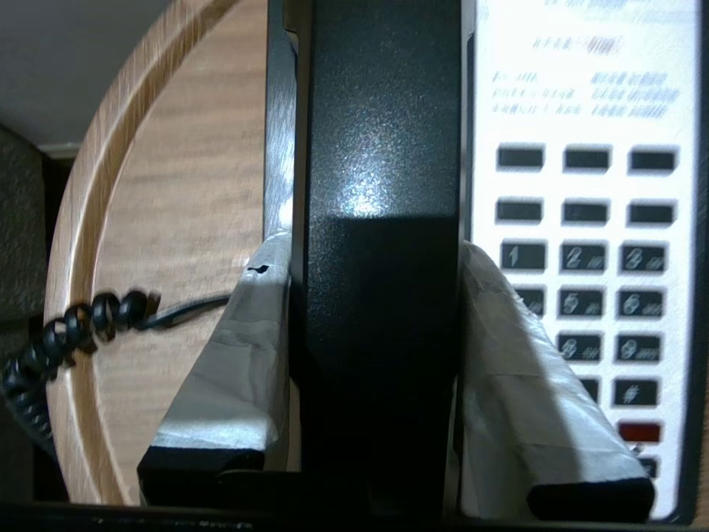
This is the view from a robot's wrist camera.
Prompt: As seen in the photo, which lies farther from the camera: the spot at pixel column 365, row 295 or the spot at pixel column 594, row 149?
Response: The spot at pixel column 594, row 149

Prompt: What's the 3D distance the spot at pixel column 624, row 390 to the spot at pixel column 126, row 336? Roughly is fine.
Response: 198 mm

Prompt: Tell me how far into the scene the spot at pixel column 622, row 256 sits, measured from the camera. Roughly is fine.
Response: 186 mm

